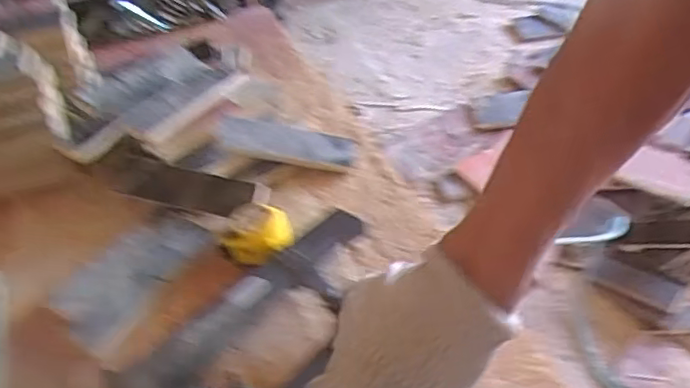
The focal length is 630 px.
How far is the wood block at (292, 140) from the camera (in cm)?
75.8
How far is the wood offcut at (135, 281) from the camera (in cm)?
66.7
